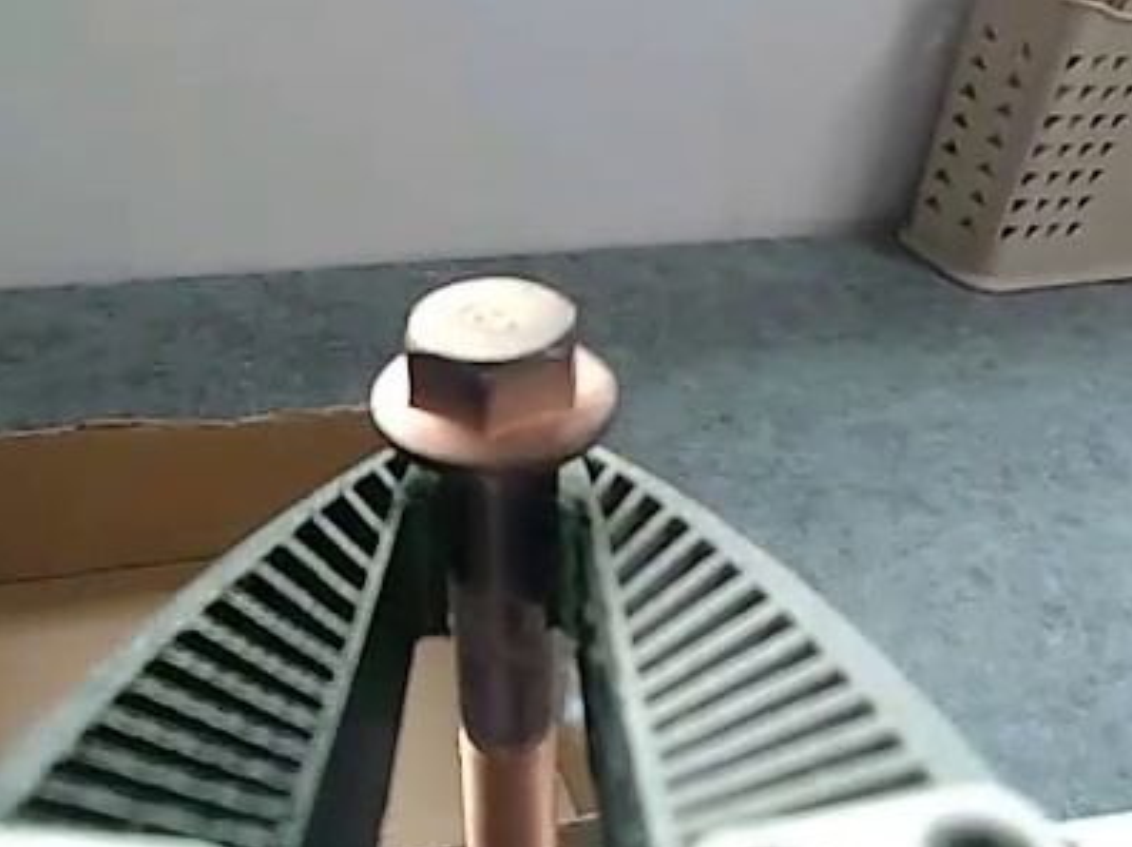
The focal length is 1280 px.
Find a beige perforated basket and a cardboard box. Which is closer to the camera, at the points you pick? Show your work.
Beige perforated basket: pixel (1076, 112), depth: about 64.8 cm
Cardboard box: pixel (75, 529), depth: about 37.4 cm
Depths: 37.4 < 64.8
Closer: cardboard box
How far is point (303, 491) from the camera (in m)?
0.400
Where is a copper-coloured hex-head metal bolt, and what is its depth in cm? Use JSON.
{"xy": [494, 392], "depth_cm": 11.0}
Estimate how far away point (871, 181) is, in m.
0.710
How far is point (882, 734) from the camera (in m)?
0.086
